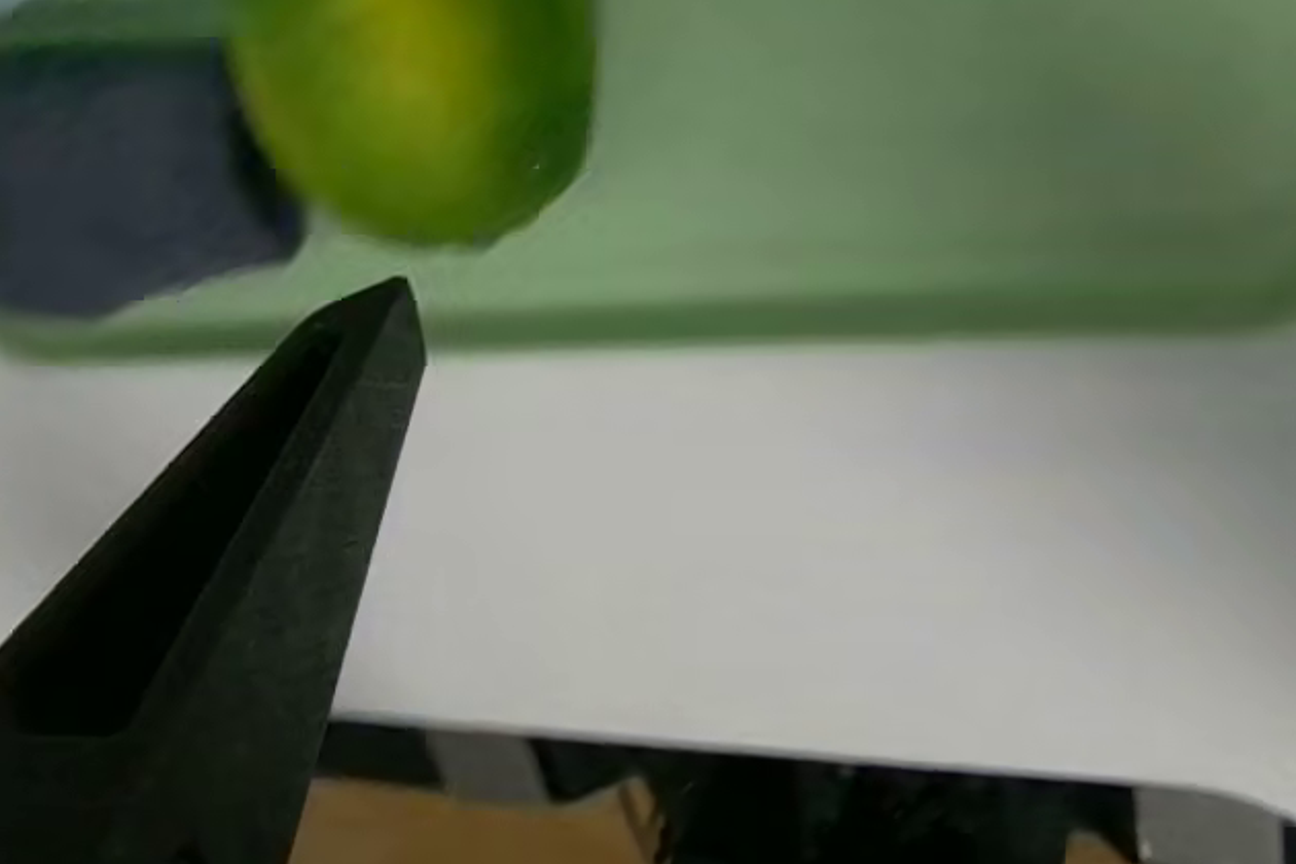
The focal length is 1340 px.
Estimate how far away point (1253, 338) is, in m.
0.272
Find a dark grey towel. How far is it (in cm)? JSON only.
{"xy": [48, 190], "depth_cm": 28.6}
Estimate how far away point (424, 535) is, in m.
0.382
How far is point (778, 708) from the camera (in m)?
0.374
